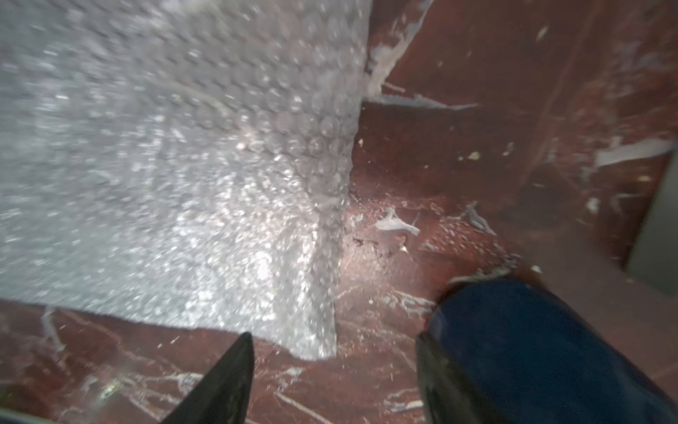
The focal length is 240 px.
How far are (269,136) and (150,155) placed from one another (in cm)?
7.6

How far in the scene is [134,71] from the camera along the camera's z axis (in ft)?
0.41

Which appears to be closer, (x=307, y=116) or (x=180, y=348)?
(x=307, y=116)

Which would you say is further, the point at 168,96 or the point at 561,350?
the point at 168,96

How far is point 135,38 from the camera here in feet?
0.39

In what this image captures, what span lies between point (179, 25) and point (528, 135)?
176 millimetres

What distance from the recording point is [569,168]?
0.12 metres

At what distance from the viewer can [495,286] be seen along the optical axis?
13.7cm

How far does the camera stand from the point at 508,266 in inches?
5.44

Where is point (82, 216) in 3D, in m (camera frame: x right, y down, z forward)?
(-0.171, 0.005, 0.162)

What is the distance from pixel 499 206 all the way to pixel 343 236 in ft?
0.28

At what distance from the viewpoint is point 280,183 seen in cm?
13.6

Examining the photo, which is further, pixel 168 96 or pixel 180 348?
pixel 180 348

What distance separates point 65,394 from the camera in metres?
0.24

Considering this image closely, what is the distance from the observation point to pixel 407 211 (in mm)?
134

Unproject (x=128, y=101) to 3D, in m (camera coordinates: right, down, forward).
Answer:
(-0.114, -0.055, 0.131)

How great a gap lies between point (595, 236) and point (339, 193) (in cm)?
13.8
